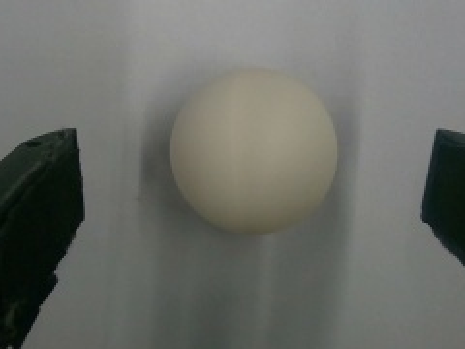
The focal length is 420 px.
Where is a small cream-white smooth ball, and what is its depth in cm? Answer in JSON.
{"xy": [252, 150], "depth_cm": 9.1}
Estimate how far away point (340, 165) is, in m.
0.129
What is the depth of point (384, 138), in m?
0.129
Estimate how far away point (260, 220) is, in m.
0.096
